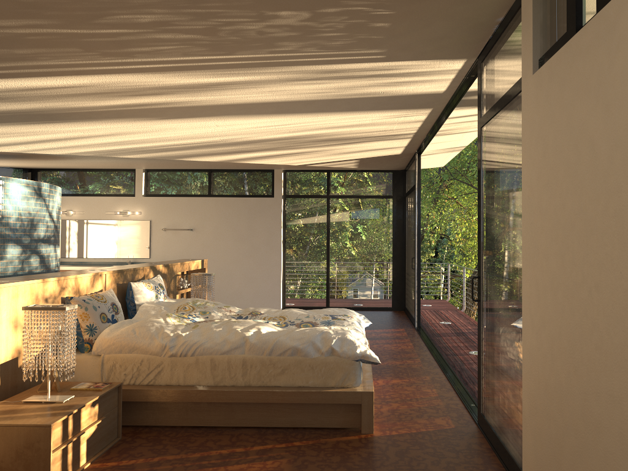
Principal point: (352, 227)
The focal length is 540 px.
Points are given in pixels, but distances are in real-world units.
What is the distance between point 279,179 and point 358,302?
8.44ft

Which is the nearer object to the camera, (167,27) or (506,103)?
(167,27)

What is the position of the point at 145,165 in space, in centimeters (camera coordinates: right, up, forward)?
(-298, 89, 781)

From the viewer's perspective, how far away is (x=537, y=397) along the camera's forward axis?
234 centimetres

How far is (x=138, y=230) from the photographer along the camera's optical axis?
9.52 meters

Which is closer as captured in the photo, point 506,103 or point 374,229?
point 506,103

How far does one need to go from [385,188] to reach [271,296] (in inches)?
108

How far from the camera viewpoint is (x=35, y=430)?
8.46ft

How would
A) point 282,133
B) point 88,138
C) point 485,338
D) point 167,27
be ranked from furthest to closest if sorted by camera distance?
point 282,133, point 88,138, point 485,338, point 167,27

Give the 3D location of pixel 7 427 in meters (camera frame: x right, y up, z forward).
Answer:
(-1.64, -0.95, 2.58)

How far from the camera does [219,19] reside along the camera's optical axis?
2.51 m

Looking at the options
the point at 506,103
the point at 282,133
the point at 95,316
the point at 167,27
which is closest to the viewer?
the point at 167,27

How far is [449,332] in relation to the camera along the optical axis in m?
7.30

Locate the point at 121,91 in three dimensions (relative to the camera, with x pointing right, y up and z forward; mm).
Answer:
(-1394, 824, 3276)

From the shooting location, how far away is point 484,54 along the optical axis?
350 cm

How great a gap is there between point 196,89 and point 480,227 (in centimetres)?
204

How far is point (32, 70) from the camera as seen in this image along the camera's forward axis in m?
2.76

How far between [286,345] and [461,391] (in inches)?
64.7

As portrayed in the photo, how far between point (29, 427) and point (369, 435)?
1.89m

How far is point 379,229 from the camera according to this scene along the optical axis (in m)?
9.60

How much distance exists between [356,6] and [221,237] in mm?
7412

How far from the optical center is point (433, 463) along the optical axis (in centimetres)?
299
